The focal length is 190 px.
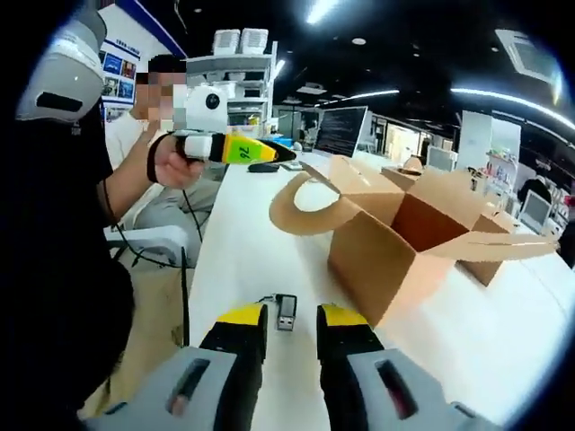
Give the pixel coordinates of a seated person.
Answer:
[126,136]

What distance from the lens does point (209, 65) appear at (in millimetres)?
1623

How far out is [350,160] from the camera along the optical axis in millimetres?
236

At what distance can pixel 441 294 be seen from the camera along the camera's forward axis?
0.488ft

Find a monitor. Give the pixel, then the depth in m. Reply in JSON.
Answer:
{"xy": [341, 130], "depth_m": 0.723}

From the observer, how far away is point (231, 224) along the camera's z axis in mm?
276

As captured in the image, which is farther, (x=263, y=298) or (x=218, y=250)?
(x=218, y=250)

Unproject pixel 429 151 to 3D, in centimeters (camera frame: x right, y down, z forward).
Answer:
(192.1, -92.6, 202.5)

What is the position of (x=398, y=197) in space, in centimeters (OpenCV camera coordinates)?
(12.3, -2.3, 19.3)

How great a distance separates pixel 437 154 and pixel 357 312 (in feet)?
9.177

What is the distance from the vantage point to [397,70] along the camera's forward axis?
8.065 feet

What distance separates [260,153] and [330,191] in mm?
308

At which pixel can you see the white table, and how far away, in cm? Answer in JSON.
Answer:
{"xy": [243, 260], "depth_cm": 20.2}

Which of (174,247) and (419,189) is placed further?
(174,247)

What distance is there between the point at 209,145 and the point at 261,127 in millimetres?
2170

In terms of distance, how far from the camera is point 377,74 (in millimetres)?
2970

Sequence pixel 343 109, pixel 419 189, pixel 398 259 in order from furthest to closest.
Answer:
1. pixel 343 109
2. pixel 419 189
3. pixel 398 259

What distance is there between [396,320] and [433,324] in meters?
0.042

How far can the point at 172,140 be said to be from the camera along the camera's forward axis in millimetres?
186

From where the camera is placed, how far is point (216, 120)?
0.704 feet
